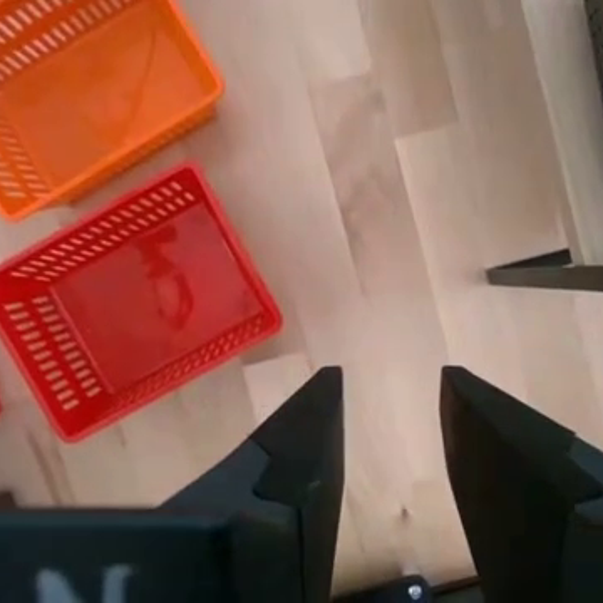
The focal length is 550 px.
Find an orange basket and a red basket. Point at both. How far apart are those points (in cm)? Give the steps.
Orange basket: pixel (71, 82), depth ≈ 35.7 cm
Red basket: pixel (129, 302), depth ≈ 37.1 cm
Offset in the image plane ≈ 14.8 cm
Depth offset = 37.1 − 35.7 = 1.4 cm
Distance = √(offset in the image plane² + depth offset²) = √(14.8² + 1.4²) = 14.9 cm
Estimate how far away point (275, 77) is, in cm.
36.2
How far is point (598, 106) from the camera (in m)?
0.217
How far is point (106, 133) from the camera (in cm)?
36.0
